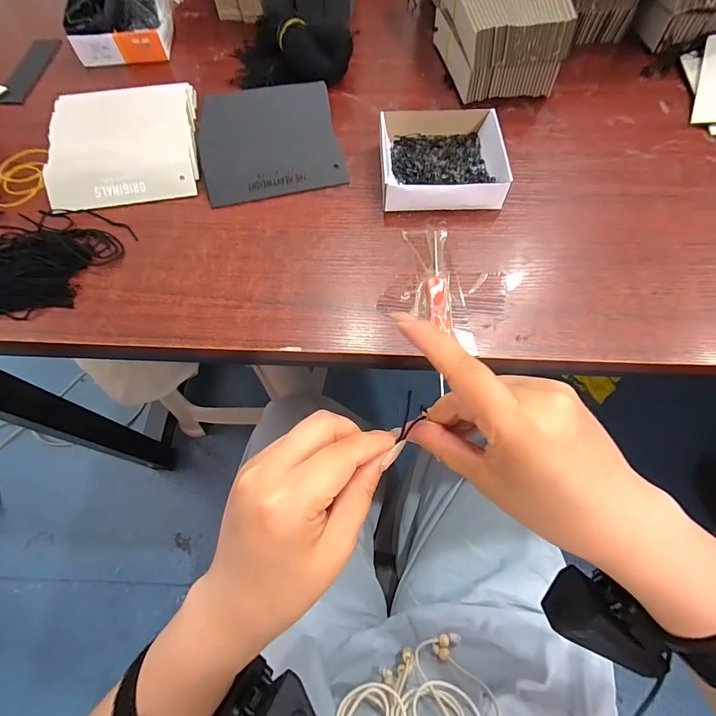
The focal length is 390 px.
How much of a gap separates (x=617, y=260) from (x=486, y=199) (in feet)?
0.376

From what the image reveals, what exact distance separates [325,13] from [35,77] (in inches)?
13.81

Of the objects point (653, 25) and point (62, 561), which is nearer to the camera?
point (653, 25)

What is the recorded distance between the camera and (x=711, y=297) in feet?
0.950

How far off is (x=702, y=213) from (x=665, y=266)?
0.250 ft

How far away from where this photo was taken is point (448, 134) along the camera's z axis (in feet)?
1.229

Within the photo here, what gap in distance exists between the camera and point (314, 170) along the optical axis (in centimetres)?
35.4

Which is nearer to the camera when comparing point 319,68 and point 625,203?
point 625,203

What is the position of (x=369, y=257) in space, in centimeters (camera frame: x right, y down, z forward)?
(1.0, -8.2, 31.8)

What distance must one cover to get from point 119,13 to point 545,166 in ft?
1.648

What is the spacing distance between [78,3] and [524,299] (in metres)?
0.573

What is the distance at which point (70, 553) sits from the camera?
0.896m

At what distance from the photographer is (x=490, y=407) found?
15.4cm

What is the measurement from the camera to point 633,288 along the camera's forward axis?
11.58 inches

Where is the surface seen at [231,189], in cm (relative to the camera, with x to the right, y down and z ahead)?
(-11.3, -15.1, 34.7)

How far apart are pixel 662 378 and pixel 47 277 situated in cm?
118.6

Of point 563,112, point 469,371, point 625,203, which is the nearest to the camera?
point 469,371

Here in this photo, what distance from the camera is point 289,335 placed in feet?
0.934

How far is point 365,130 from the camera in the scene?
39.3cm

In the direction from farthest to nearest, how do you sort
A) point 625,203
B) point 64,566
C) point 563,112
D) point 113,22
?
point 64,566
point 113,22
point 563,112
point 625,203

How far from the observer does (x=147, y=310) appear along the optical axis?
299 millimetres

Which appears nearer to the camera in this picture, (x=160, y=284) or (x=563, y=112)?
(x=160, y=284)

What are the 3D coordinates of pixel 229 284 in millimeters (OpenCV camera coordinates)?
(-103, -58, 308)
